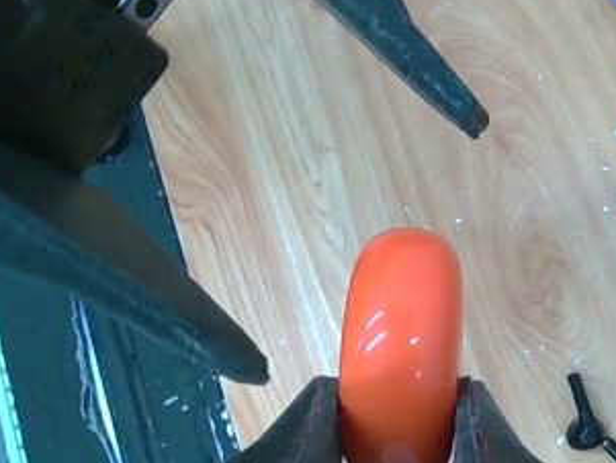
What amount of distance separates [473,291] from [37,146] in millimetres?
213

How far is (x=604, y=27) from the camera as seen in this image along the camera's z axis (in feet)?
1.169

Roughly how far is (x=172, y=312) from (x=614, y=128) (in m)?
0.251

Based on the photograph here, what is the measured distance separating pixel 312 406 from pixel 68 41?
10.6cm

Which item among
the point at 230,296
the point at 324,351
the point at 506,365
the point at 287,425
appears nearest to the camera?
the point at 287,425

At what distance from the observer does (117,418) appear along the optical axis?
41.8 cm

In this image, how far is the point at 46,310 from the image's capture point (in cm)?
44.9

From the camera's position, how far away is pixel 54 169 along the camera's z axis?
0.189m

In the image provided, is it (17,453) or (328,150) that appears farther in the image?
(17,453)

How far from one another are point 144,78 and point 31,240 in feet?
0.210

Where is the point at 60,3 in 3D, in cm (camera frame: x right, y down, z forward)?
(-5.1, -4.7, 18.1)

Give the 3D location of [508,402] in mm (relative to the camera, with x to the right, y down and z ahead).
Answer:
(88, 75, 337)

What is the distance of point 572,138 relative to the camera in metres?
0.351

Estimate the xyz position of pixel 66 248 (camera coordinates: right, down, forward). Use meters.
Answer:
(-0.045, 0.004, 0.158)

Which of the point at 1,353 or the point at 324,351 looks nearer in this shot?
the point at 324,351

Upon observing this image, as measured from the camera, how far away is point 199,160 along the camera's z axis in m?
0.433

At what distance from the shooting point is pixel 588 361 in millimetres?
326

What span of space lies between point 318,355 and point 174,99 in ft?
0.538

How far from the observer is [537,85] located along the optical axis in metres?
0.364

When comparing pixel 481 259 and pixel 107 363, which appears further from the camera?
pixel 107 363

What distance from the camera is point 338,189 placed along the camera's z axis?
0.395 metres

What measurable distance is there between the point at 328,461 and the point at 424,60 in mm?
77

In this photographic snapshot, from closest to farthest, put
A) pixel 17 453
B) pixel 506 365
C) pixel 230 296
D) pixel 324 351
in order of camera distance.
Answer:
pixel 506 365 → pixel 324 351 → pixel 230 296 → pixel 17 453
